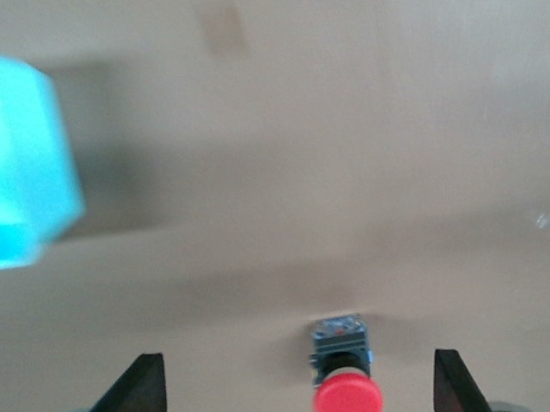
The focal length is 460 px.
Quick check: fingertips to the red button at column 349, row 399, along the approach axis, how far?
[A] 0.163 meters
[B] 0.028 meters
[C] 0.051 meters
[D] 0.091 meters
[D]
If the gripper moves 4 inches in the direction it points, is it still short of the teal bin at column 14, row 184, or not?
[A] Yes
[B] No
[B]
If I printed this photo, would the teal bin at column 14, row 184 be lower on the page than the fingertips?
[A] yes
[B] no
[B]
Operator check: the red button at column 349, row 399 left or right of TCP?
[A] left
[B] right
[B]
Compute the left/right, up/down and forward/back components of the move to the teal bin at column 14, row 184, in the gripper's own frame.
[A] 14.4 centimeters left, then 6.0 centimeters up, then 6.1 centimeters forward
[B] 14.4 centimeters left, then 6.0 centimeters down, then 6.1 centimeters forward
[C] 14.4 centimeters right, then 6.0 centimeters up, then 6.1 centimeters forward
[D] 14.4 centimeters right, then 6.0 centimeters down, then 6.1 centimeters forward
[A]
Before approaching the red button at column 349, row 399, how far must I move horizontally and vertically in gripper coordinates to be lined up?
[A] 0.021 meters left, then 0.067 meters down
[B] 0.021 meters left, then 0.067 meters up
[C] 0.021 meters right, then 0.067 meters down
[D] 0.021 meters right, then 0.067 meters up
[C]
